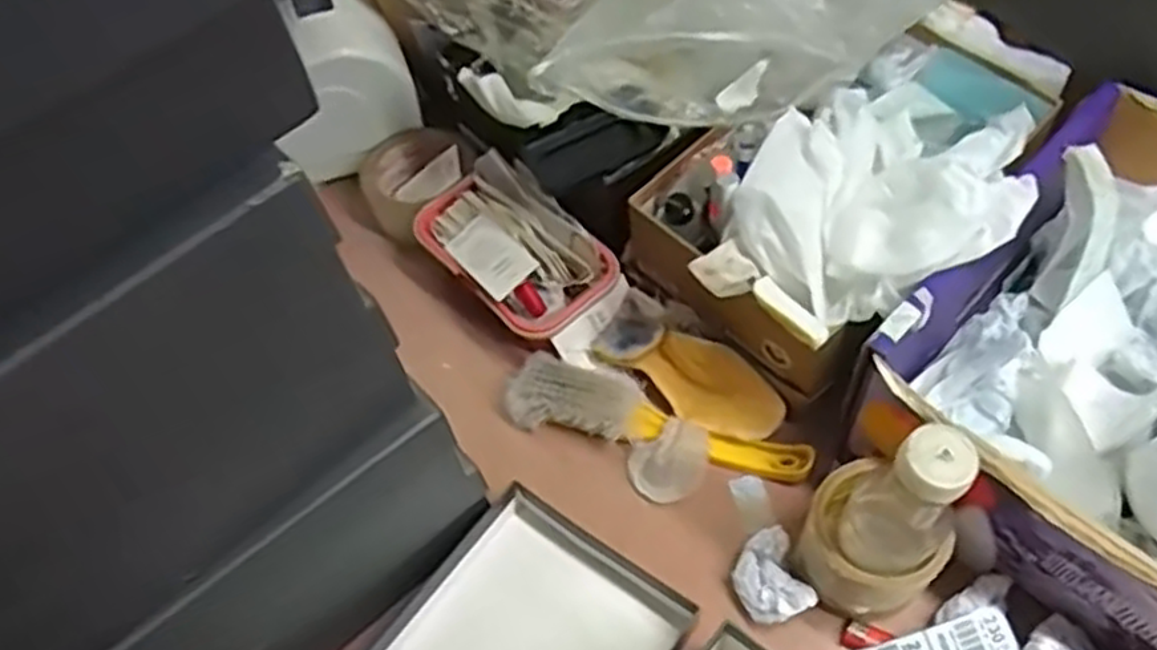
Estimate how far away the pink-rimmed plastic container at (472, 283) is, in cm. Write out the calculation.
Edge pixels: (451, 188), (585, 313)
True size ≈ 14.6 cm
Size in pixels = √((585 − 451)² + (313 − 188)²) = 183 px
Focal length ≈ 900 px
Distance = focal length × true size ÷ size in pixels = 900 × 14.6 ÷ 183 = 71.8 cm
